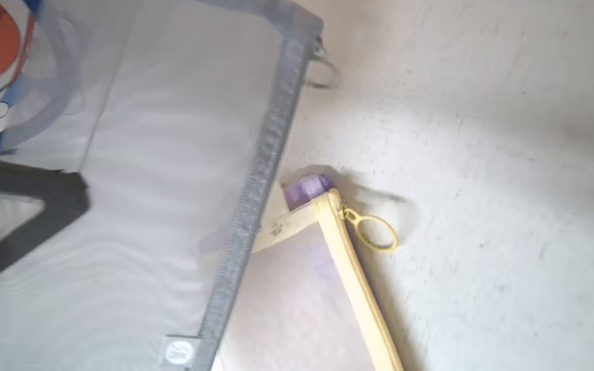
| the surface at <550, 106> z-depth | 0.169 metres |
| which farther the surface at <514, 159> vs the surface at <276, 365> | the surface at <276, 365> |
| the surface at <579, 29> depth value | 0.168 metres |
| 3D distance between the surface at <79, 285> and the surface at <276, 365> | 0.132 metres |
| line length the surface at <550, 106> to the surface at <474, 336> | 0.099 metres |
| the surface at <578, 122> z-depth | 0.164 metres |
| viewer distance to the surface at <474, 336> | 0.173 metres |
